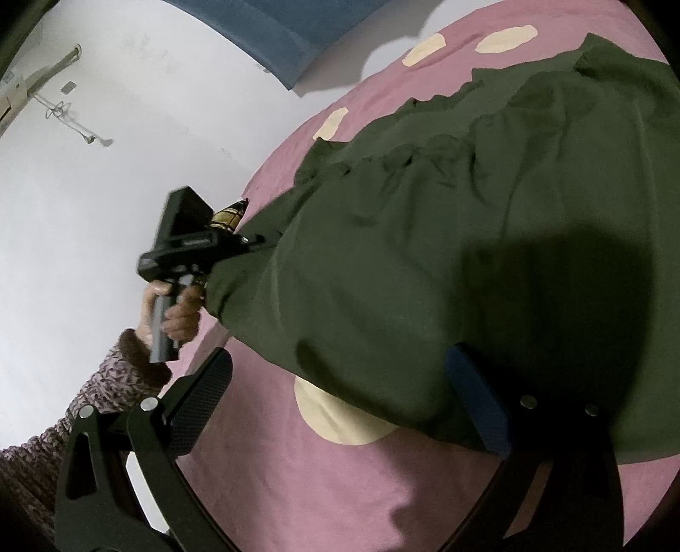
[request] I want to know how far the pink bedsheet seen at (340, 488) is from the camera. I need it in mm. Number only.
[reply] 107
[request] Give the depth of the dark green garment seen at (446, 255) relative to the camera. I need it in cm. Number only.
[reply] 11.2
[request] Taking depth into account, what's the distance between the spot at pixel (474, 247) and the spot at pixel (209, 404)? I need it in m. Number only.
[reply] 0.127
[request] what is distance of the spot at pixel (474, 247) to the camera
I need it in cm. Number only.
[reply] 10.3
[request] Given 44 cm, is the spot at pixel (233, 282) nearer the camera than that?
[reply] Yes
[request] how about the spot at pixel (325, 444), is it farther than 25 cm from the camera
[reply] No
